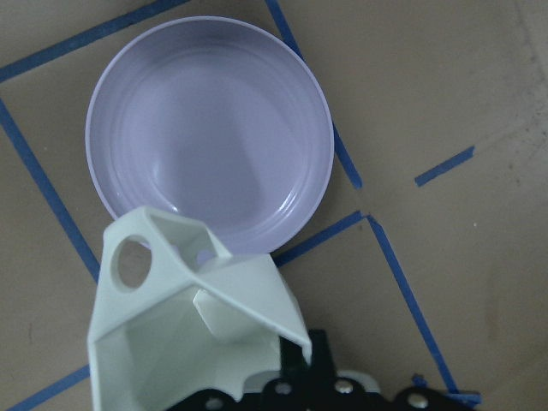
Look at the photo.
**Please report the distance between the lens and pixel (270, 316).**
approx. 0.156 m

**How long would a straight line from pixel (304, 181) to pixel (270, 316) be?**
approx. 0.212 m

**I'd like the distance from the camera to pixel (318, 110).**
approx. 0.345 m

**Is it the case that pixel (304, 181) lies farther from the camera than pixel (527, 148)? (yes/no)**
no

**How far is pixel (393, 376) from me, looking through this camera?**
approx. 0.400 m

